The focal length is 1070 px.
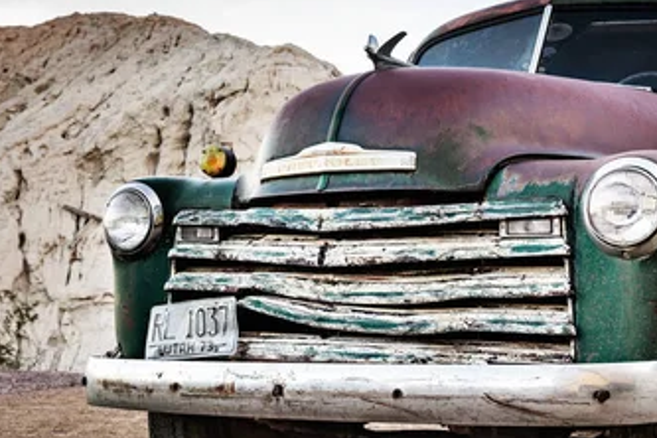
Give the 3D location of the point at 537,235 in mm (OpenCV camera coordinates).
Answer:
(556, 44, 2805)

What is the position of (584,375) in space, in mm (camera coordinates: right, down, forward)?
(620, 379, 2539)

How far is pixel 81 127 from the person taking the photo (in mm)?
22374

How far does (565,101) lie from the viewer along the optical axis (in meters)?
3.26

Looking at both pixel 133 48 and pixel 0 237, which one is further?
pixel 133 48

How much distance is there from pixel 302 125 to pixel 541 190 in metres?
0.85

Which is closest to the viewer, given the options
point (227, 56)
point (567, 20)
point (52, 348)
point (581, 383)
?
point (581, 383)

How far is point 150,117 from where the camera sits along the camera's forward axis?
21.3 metres

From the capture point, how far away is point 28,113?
24.5 metres

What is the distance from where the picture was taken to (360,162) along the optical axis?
10.2 ft

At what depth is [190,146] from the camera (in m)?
20.7

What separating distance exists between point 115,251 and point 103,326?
16.0 m

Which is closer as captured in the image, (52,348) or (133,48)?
(52,348)

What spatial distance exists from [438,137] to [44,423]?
5067 mm

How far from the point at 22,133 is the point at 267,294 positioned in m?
21.1

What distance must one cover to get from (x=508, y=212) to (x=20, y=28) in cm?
2754

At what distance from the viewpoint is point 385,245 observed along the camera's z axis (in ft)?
9.81

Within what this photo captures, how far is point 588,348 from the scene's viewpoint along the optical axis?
2.70 meters

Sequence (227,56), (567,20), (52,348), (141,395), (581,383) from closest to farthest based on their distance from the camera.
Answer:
(581,383)
(141,395)
(567,20)
(52,348)
(227,56)

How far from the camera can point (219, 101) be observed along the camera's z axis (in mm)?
20881

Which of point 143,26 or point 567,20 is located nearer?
point 567,20

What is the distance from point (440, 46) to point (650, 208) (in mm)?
2281

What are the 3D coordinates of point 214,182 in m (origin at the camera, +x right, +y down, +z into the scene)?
(-0.38, -0.12, 3.57)
